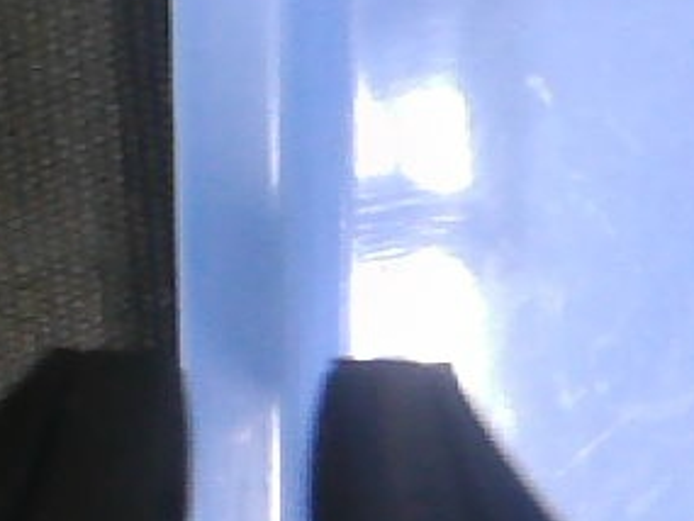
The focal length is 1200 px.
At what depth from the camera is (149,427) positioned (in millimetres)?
99

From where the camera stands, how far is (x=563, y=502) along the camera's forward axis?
0.623 ft

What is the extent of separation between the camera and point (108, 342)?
0.180 meters

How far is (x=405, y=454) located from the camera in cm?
9.9

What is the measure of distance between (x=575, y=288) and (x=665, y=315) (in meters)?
0.014

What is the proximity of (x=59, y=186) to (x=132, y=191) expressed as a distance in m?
0.011

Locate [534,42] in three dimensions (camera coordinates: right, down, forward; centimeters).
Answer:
(2.6, -3.1, 17.2)

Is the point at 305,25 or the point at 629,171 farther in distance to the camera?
the point at 629,171

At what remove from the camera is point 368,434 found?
0.102 m

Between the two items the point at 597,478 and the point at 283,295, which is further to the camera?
the point at 597,478

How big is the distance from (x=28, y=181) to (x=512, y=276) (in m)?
0.072

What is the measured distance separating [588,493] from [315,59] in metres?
0.078

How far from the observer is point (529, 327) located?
18.2 centimetres

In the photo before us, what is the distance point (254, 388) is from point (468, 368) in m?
0.042

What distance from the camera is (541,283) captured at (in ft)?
0.593

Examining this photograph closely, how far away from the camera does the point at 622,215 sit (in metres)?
0.180

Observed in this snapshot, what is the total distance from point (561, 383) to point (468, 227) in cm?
2.8

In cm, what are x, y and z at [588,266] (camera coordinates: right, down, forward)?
(3.5, 0.1, 18.1)

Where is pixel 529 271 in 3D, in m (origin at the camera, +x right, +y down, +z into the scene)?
(0.027, 0.001, 0.180)

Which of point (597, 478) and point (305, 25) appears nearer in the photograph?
point (305, 25)

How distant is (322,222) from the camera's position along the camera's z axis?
0.558 feet
